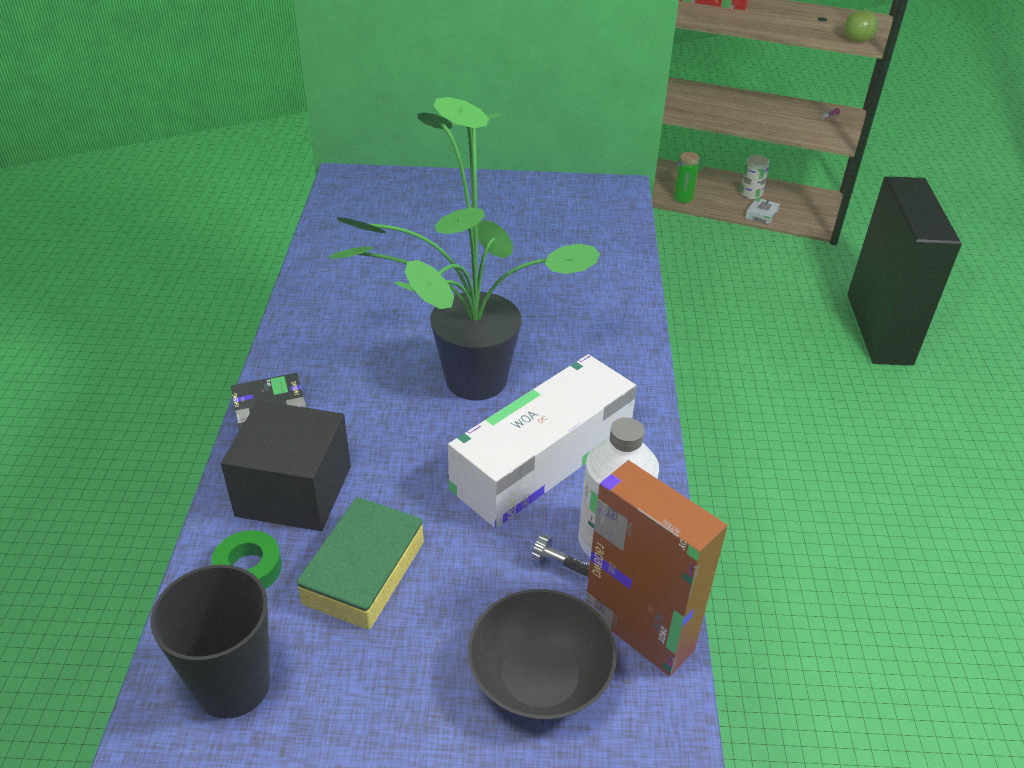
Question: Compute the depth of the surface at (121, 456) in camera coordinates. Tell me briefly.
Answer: In this image, the depth of the surface at (121, 456) is roughly 204.5 centimeters.

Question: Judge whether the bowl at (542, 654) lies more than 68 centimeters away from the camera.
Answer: Yes

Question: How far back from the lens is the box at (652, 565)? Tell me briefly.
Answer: Relative to the camera, the box at (652, 565) sits at a depth of 77.9 centimeters.

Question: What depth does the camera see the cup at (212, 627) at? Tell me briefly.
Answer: In camera coordinates, the cup at (212, 627) has a depth of 82.0 centimeters.

